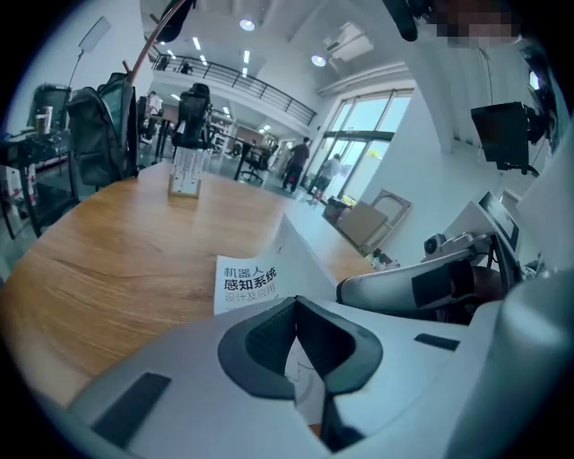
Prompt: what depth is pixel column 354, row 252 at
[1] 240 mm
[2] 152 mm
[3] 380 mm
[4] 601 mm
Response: 4

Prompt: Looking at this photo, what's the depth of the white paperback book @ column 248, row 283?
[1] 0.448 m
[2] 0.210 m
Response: 2

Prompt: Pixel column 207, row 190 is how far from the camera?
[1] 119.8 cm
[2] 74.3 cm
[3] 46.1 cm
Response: 3

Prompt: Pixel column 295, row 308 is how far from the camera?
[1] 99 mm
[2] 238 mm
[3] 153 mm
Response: 1

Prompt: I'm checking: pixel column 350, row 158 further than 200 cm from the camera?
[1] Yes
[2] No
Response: 1

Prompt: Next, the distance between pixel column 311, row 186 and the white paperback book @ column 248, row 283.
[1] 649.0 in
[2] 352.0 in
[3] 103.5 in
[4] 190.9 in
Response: 4

